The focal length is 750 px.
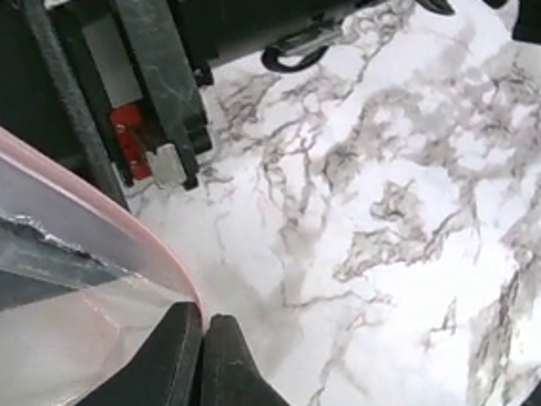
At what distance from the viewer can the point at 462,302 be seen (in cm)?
38.1

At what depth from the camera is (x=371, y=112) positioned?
384 mm

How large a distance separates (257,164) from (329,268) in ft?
0.191

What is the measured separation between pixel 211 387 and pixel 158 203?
8.33 inches

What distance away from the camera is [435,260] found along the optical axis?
379 millimetres

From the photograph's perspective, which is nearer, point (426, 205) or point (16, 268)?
point (16, 268)

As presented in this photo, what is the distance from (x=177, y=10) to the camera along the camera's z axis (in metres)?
0.156

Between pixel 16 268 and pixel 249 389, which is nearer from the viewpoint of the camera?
pixel 249 389

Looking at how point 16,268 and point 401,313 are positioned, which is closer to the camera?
point 16,268

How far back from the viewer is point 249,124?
34.2 centimetres

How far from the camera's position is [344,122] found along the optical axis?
1.225 feet

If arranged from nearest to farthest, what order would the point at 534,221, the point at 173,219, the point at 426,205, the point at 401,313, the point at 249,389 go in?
the point at 249,389 → the point at 173,219 → the point at 401,313 → the point at 426,205 → the point at 534,221

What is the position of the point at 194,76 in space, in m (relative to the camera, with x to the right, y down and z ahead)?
(-0.018, -0.029, 0.171)

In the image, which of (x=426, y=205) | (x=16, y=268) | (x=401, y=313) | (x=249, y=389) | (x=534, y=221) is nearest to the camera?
(x=249, y=389)

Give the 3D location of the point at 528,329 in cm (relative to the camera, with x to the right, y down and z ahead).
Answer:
(13.8, 6.8, 40.2)

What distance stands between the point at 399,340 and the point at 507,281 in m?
0.086

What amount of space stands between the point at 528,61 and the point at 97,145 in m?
0.386

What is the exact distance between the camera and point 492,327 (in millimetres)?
387

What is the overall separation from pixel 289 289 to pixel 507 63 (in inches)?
8.66

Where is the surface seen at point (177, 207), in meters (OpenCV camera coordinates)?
(-0.039, 0.002, 0.310)

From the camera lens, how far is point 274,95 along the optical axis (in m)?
0.354

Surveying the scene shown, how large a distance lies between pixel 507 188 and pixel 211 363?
1.135 feet

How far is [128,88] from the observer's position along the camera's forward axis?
155mm
